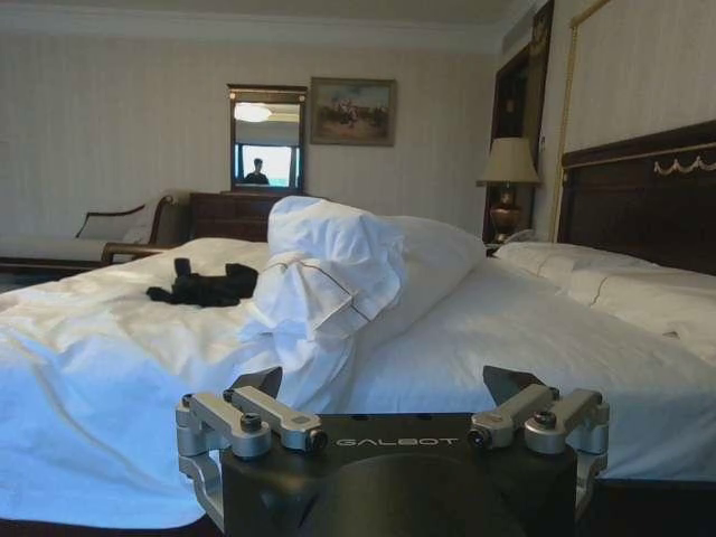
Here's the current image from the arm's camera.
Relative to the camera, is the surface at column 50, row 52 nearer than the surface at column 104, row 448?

no

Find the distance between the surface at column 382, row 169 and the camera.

The depth is 14.0 feet.

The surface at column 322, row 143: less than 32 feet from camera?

yes

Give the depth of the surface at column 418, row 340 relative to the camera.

Depth: 3.2 feet.

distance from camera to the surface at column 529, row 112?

Somewhere near 10.6 feet.

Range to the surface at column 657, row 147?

5.9 feet or so.

